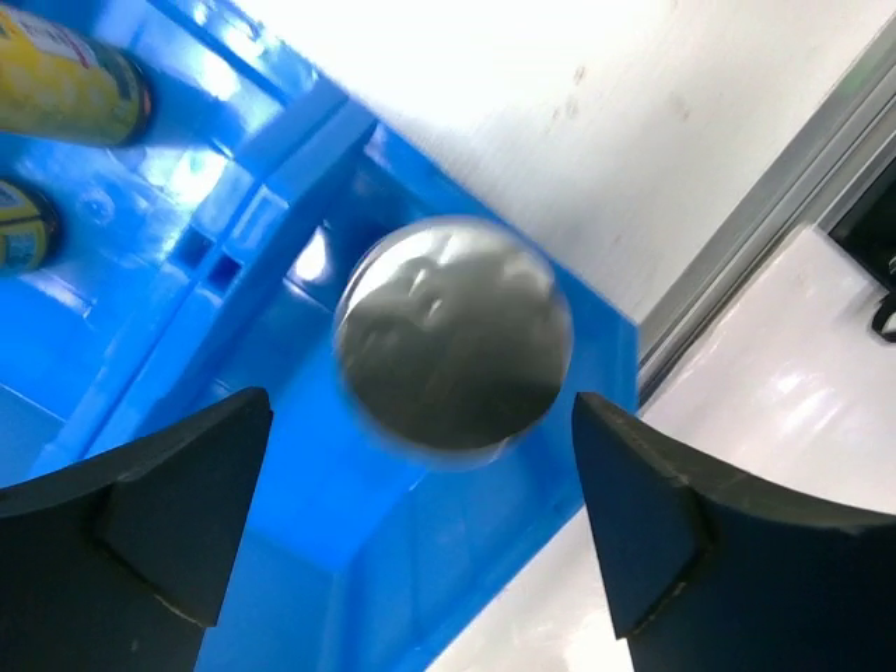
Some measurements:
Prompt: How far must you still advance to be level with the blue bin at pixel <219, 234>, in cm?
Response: Roughly 5 cm.

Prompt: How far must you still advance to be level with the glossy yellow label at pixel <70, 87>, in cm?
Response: Roughly 11 cm.

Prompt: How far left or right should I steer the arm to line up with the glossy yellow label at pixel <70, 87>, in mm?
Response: My estimate is 123 mm left.

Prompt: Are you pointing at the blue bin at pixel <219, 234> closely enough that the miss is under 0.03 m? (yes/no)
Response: no

